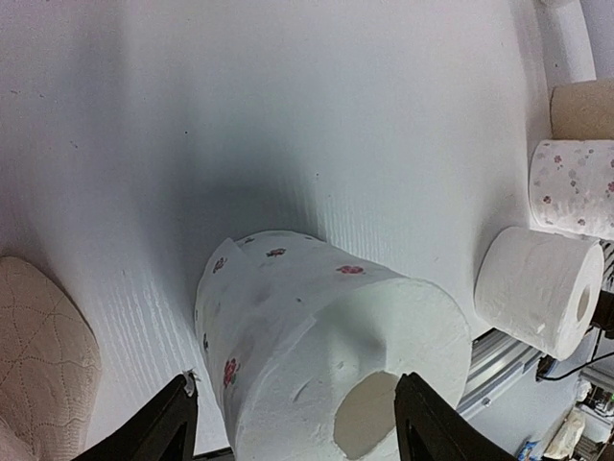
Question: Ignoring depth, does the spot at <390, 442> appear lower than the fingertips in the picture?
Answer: Yes.

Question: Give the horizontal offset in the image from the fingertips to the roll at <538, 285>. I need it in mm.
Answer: Probably 203 mm right.

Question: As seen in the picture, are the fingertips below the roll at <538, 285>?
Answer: Yes.

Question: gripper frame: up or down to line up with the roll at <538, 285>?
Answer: The gripper should go down.

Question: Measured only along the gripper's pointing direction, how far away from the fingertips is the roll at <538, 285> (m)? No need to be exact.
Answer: 0.12 m from the fingertips.

